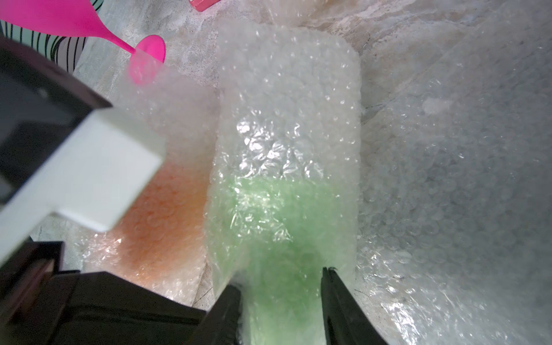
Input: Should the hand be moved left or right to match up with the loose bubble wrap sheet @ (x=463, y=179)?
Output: right
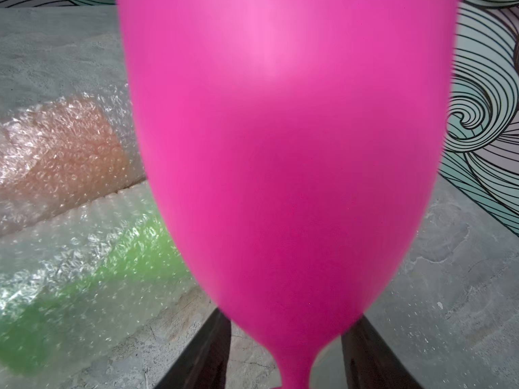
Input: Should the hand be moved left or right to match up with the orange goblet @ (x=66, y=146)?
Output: left
